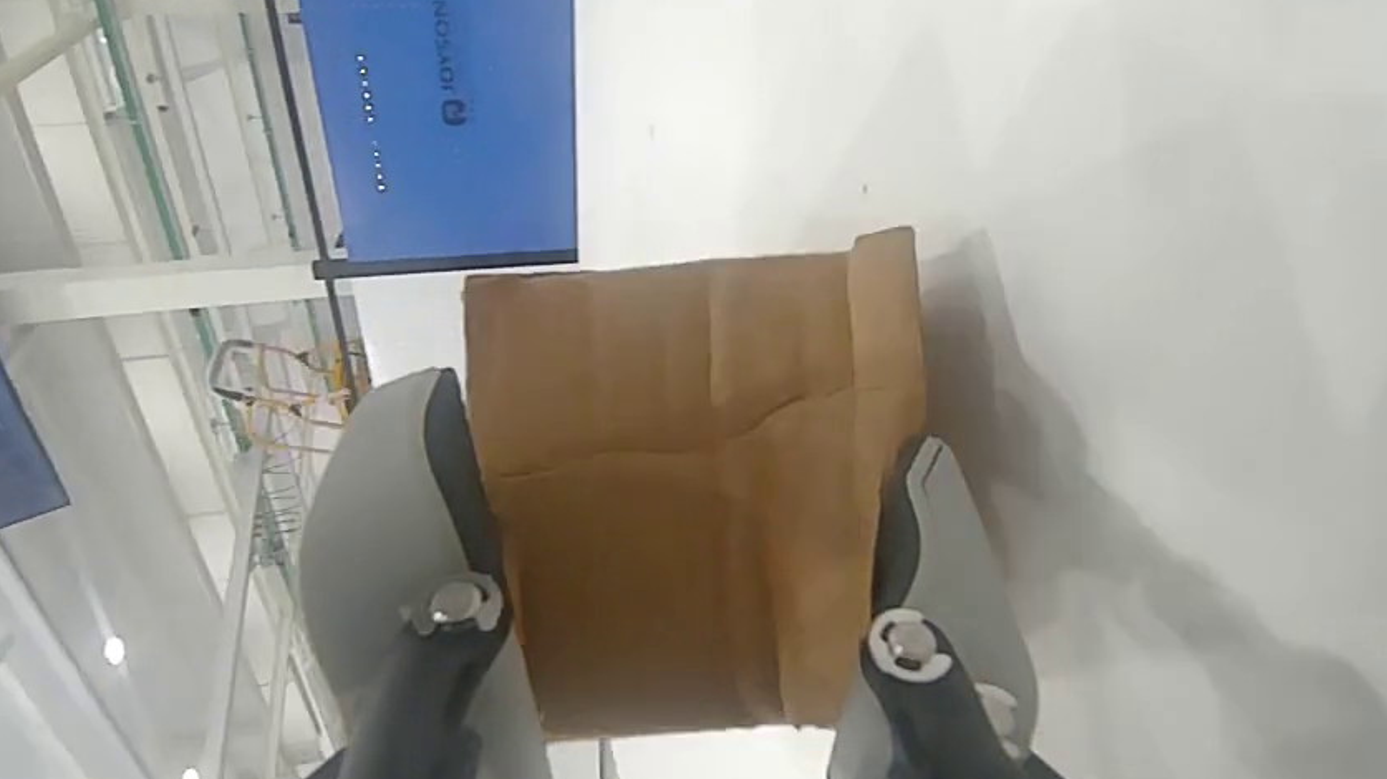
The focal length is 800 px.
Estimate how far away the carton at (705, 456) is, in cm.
13.9
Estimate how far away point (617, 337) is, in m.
0.133
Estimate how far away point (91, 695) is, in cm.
439.9
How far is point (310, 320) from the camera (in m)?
3.706
